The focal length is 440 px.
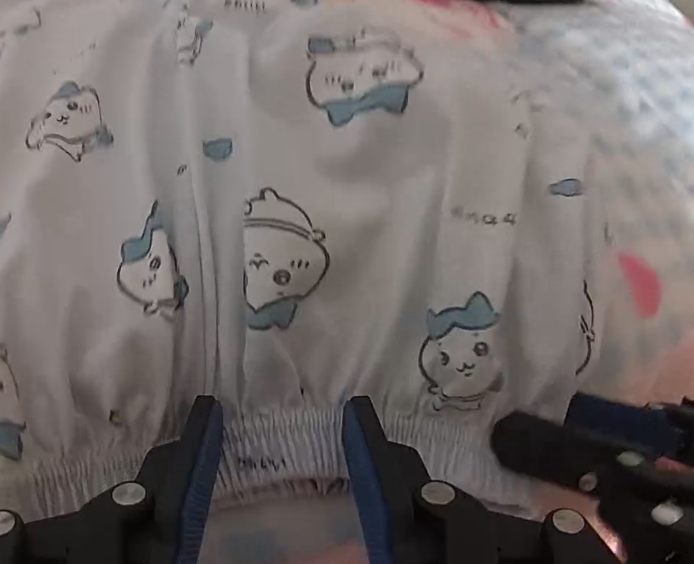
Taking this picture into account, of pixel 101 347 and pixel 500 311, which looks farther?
pixel 500 311

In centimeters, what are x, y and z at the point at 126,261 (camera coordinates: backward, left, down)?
(-10.7, 5.8, -0.6)

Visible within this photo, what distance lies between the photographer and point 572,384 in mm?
132

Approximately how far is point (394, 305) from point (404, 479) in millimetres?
52

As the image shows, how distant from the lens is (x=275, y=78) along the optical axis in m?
0.13

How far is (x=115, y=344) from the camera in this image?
9.7cm

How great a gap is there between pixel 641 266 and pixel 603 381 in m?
0.08

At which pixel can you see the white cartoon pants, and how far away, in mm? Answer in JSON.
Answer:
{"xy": [218, 194], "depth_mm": 121}

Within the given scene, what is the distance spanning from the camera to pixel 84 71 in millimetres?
138

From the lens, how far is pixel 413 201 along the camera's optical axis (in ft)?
0.41

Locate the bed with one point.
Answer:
[649,57]

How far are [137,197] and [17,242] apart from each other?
37 mm

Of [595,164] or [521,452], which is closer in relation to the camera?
[521,452]

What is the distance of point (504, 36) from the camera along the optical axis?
314 mm

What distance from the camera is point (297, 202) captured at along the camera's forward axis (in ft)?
0.40

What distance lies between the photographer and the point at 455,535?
0.215 ft

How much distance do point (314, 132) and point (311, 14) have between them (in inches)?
2.31

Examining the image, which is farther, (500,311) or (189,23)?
(189,23)

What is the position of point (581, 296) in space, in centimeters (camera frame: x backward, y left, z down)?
(-13.4, -7.9, 0.4)
